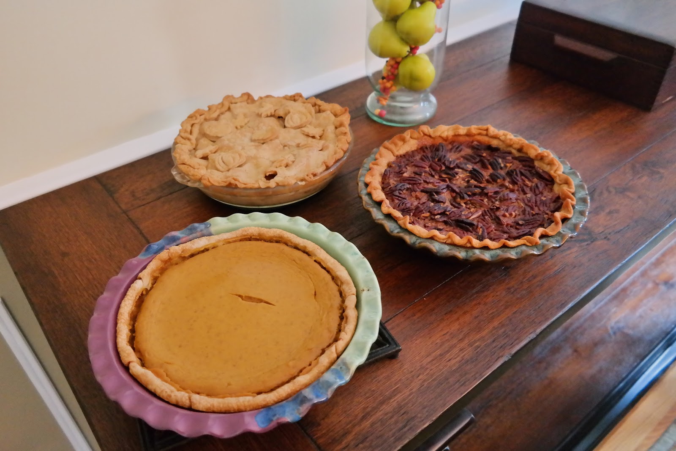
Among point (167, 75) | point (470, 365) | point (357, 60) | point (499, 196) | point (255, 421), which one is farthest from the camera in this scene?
point (357, 60)

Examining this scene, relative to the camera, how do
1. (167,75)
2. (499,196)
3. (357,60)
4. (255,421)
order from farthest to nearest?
1. (357,60)
2. (167,75)
3. (499,196)
4. (255,421)

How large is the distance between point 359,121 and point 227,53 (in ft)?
1.11

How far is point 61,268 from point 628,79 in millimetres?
1274

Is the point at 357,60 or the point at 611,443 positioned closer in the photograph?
the point at 611,443

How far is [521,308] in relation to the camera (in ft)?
2.48

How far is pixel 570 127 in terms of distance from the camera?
3.72 ft

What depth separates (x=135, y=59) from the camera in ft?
3.34

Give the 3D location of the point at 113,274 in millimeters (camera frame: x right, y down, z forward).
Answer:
(-368, 81, 817)

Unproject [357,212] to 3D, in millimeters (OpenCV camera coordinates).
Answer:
(36, -25, 926)

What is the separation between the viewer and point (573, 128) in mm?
1131

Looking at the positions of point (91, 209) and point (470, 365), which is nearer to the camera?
point (470, 365)

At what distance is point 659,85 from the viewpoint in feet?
3.74

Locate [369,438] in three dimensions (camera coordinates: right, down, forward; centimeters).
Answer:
(4, 26, 60)

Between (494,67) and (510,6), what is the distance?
0.40 metres

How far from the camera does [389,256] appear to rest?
84 cm

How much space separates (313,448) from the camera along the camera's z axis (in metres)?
0.59

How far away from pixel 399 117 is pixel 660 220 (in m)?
0.56

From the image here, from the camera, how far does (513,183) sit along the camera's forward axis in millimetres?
890

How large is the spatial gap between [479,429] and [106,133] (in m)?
1.05

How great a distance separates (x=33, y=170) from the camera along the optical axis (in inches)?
39.7

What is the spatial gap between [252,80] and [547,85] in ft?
2.47

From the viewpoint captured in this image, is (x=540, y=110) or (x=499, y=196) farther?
(x=540, y=110)
